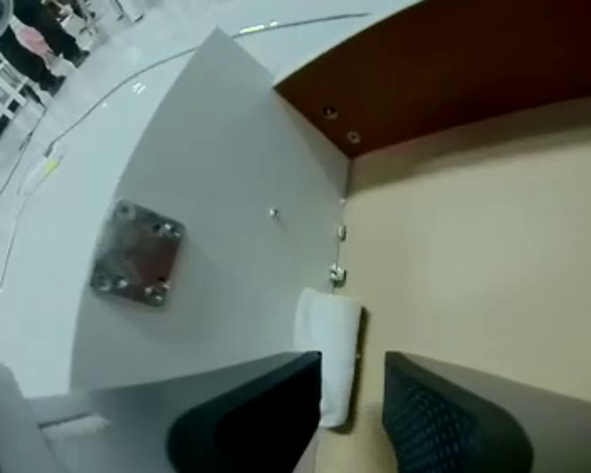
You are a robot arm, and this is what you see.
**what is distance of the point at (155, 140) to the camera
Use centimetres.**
Approx. 12.5 cm

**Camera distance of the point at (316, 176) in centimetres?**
Approx. 19.6 cm

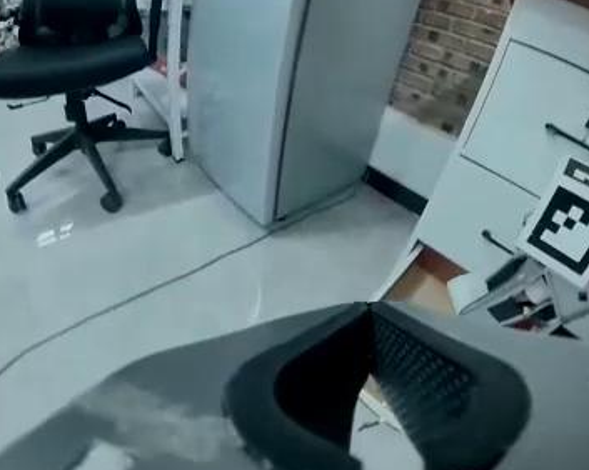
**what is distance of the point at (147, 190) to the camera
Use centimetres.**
Approx. 84.8 cm

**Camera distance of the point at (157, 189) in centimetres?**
Approx. 86.1 cm

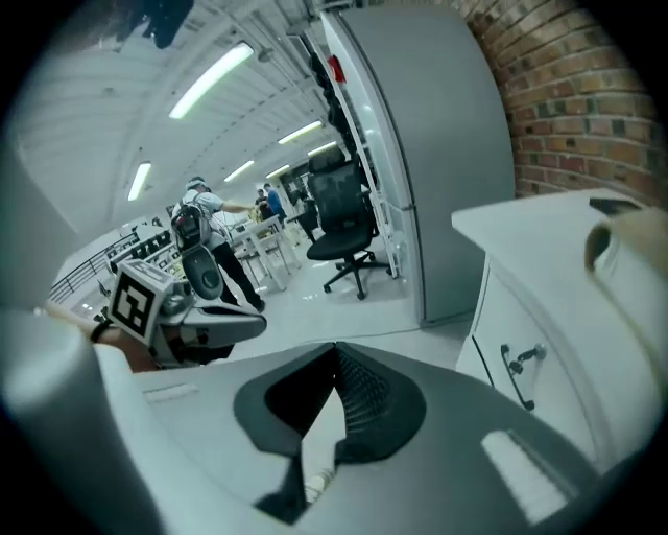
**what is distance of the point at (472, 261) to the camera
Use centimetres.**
Approx. 58.4 cm

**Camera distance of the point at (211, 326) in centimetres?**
Approx. 14.5 cm

